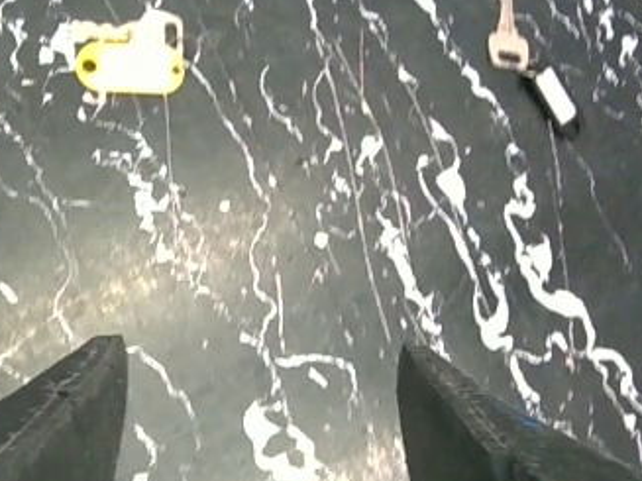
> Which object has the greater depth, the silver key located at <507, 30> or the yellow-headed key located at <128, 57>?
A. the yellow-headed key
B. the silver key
B
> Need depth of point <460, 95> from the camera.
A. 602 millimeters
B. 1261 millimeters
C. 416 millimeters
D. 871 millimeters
C
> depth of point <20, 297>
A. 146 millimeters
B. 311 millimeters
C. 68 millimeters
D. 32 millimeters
B
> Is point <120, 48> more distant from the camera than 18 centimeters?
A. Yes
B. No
A
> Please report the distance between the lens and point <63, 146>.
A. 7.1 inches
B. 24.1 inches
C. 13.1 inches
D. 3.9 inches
C
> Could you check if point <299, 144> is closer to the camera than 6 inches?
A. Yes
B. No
B
